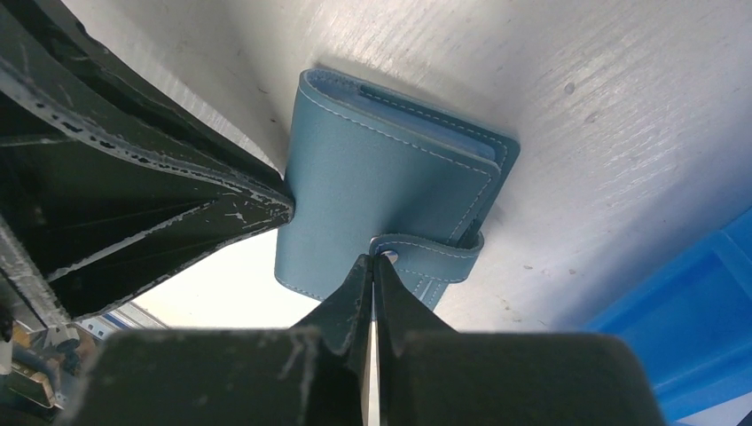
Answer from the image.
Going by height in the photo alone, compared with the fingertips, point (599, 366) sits lower.
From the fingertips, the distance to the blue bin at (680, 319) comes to 97 millimetres.
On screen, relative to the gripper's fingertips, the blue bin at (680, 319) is lower.
